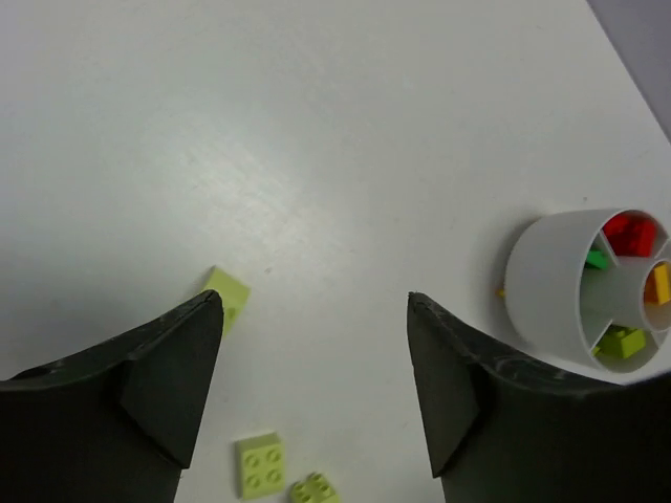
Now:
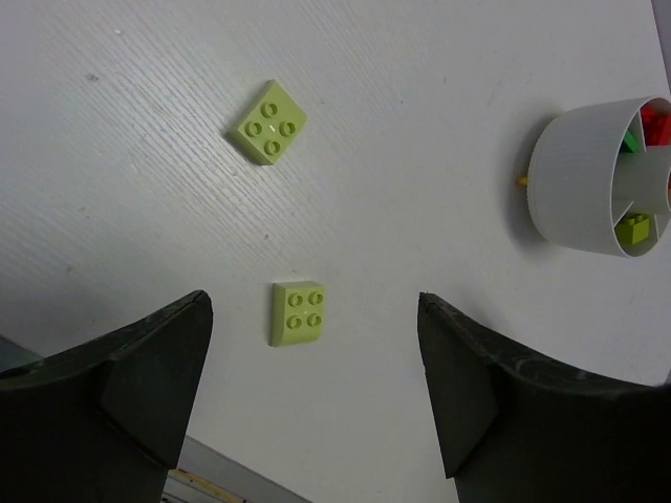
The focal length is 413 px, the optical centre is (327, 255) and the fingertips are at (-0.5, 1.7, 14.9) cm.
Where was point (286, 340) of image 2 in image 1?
[247, 495]
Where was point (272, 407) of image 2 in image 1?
out of view
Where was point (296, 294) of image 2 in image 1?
[253, 456]
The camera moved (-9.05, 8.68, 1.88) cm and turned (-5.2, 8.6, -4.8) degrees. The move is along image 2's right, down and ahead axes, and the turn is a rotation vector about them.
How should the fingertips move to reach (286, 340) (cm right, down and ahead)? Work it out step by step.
Same point in image 1: (247, 495)
Lens distortion: small
With the camera's turn undone = (247, 495) rotated by (5.2, -8.6, 4.8) degrees = (167, 446)
Disparity in x = 167 − 286 = -119 px
Pixels from centre = 167 − 327 = -160 px
Depth = (focal length × move right − pixels from centre × move ahead) / disparity = (413 × (-9.05) − (-160) × 1.88) / (-119) = (-3737.65 − (-300.8)) / (-119) = -3436.85 / (-119) = 28.9 cm
Right of the camera = (x − centre x) × depth / focal length = (286 − 327) × 28.9 / 413 = -2.9 cm
Down from the camera = (y − centre y) × depth / focal length = (340 − 255) × 28.9 / 413 = 5.9 cm
Offset = (right, down, depth) − fingertips = (-2.9, 5.9, 28.9) − (-0.5, 1.7, 14.9) = (-2.4, 4.2, 14.0) cm
Between the fingers? no
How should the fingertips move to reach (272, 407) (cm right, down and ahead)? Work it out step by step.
Same point in image 1: out of view, so can't triangulate
Depth by eye ≈ 31.2 cm
Right of the camera = (x − centre x) × depth / focal length = (272 − 327) × 31.2 / 413 = -4.2 cm
Down from the camera = (y − centre y) × depth / focal length = (407 − 255) × 31.2 / 413 = 11.5 cm
Offset = (right, down, depth) − fingertips = (-4.2, 11.5, 31.2) − (-0.5, 1.7, 14.9) = (-3.7, 9.8, 16.3) cm
Between the fingers? no
